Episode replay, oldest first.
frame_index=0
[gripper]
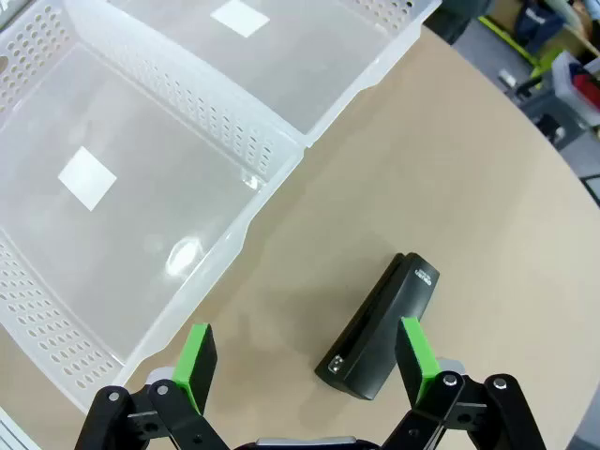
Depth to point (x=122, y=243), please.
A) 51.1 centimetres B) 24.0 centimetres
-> B) 24.0 centimetres
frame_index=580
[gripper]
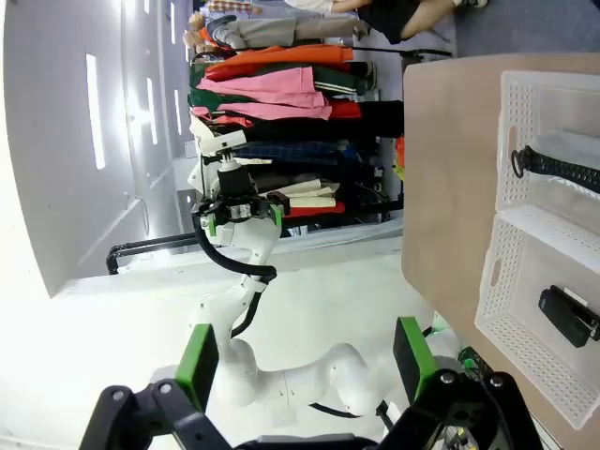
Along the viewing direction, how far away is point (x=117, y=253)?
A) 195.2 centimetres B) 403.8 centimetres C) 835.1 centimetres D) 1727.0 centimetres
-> A) 195.2 centimetres
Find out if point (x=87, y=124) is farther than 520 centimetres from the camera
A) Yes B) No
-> B) No
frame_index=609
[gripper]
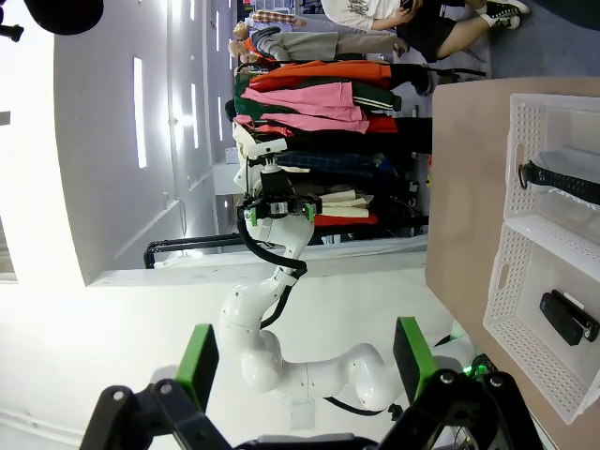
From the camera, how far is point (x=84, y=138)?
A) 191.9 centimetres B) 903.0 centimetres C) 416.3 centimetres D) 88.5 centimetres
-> A) 191.9 centimetres
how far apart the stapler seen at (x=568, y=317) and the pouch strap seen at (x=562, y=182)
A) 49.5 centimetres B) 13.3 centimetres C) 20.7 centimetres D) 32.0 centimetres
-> C) 20.7 centimetres
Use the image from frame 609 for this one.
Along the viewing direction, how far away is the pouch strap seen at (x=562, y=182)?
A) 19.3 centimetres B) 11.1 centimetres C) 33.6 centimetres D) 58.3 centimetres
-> C) 33.6 centimetres
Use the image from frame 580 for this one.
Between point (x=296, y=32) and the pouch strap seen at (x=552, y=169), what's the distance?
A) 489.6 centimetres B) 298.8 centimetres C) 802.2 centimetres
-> B) 298.8 centimetres
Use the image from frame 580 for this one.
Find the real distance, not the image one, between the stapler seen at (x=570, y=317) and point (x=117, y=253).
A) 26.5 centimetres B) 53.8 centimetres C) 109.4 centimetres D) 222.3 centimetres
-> D) 222.3 centimetres
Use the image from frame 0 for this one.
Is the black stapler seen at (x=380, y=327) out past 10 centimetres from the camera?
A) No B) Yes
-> B) Yes
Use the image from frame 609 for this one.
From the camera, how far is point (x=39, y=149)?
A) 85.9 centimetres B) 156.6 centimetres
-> B) 156.6 centimetres
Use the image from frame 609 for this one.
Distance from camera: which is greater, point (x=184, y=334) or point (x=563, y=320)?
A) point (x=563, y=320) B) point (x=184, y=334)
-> B) point (x=184, y=334)
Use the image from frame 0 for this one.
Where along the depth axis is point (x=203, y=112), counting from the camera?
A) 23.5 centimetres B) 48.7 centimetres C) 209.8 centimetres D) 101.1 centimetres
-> A) 23.5 centimetres
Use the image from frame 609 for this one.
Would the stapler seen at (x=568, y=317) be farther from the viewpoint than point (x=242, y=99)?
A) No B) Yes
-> A) No
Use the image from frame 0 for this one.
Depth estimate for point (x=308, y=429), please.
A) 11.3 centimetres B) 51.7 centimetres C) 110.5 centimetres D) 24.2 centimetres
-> D) 24.2 centimetres
